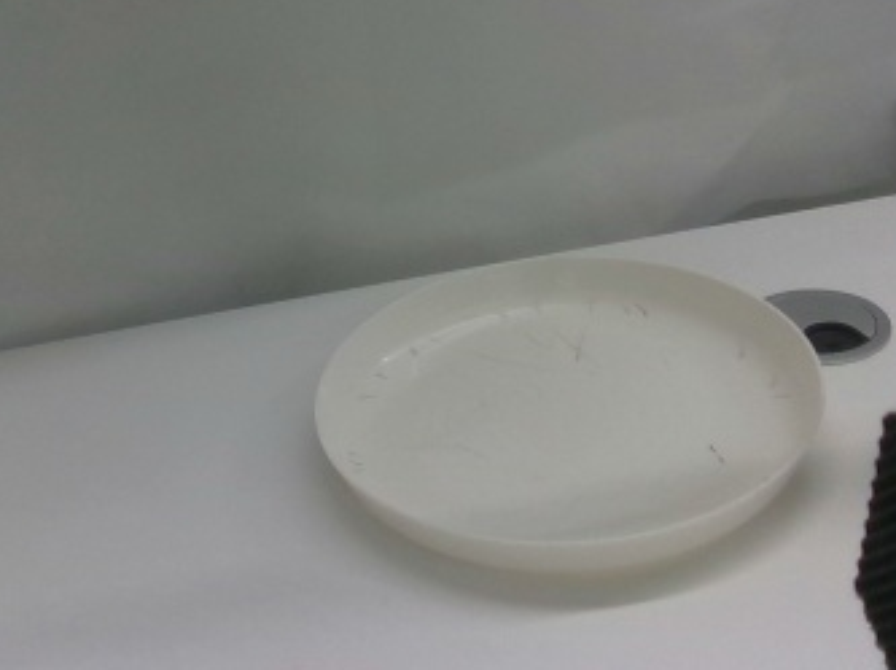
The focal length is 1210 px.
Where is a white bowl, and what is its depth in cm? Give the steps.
Pixel: (571, 402)
Edge pixels: (316, 414), (822, 414)
Span in the image = 822 - 316 = 506 px
Real span: about 17.7 cm
Distance = focal length * real span / span in the image = 1210 * 17.7 / 506 = 42.3 cm
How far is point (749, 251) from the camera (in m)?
0.559
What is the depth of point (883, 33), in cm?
60.4
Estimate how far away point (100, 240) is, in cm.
58.7
